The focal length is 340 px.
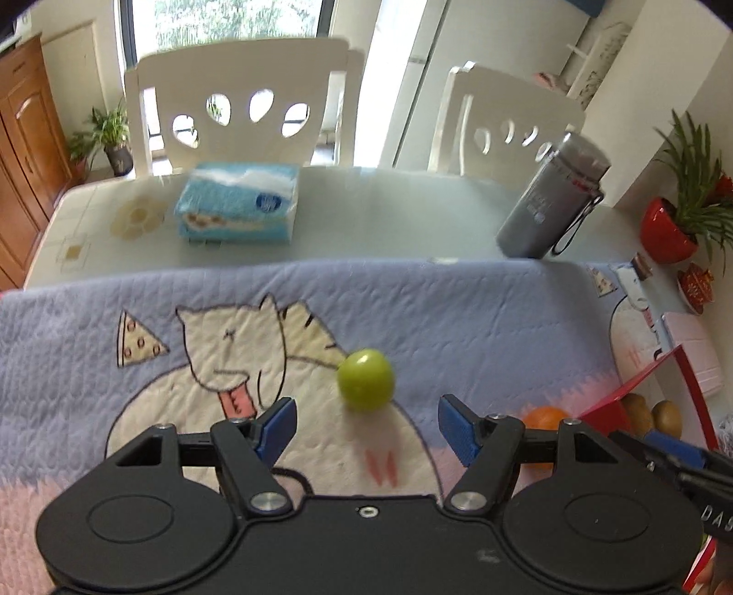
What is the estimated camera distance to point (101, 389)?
0.752 feet

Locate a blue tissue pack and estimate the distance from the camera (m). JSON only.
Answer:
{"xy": [238, 202], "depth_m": 0.329}

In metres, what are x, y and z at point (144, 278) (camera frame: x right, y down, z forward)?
(-0.220, -0.041, 0.282)

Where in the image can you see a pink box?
(697, 357)

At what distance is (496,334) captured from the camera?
0.341 meters

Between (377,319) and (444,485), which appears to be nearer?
(444,485)

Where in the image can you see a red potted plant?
[669,229]

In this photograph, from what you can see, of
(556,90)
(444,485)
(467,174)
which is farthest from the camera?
(556,90)

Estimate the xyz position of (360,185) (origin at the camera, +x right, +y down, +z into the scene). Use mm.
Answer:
(-10, -189, 453)

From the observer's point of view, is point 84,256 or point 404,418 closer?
point 404,418

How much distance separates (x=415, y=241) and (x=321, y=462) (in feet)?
0.938

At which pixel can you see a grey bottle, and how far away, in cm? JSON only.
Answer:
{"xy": [552, 197], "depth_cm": 34.4}

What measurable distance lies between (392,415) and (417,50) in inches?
39.07

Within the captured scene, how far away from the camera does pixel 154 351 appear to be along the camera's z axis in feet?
0.848

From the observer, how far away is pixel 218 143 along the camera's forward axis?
446 mm

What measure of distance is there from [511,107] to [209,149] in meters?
0.541

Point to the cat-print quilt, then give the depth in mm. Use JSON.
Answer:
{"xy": [412, 311], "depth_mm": 332}

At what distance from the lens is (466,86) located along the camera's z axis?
46.3 cm

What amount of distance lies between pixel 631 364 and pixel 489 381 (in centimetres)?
25.7

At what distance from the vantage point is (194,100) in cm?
38.1

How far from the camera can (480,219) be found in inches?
18.53

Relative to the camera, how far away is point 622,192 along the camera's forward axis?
58.8 centimetres

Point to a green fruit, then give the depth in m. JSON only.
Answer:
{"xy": [365, 379], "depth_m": 0.255}
